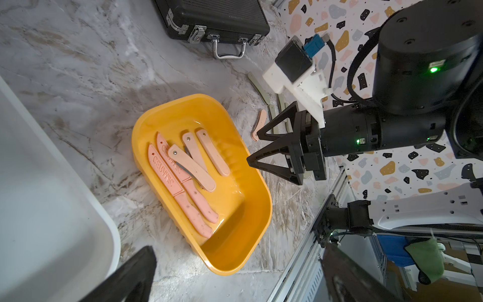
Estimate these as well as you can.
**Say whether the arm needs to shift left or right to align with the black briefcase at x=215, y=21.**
left

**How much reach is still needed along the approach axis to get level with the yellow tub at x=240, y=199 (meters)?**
0.214 m

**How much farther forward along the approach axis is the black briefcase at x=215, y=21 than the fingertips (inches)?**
13.7 in

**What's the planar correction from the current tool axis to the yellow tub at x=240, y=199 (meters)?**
0.004 m to the right / 0.145 m down

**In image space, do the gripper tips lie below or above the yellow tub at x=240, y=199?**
below

